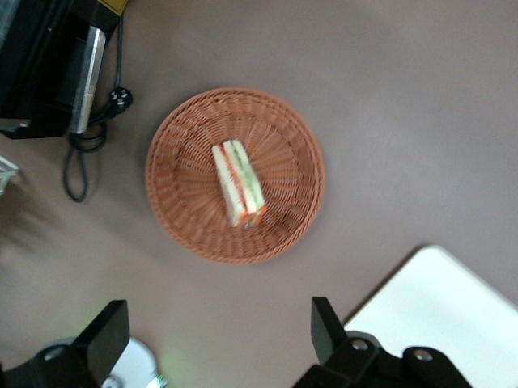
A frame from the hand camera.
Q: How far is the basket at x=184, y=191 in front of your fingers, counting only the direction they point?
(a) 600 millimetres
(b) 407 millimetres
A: b
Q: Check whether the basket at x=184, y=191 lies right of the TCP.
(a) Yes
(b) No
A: b
